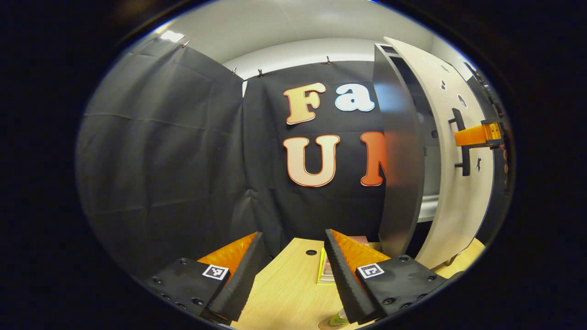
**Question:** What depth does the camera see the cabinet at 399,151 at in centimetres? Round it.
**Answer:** 36

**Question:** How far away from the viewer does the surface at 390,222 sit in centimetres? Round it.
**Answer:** 40

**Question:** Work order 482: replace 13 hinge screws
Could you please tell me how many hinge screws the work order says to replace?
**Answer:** 13 hinge screws

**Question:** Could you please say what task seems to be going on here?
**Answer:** The gripper seems to be facing a tabletop setup with nothing held in its jaws, but the exact task isn't clear.

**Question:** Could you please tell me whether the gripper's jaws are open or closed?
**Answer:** The gripper's jaws are open.

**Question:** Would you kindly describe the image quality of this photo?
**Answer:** Strong fisheye distortion with dark edges

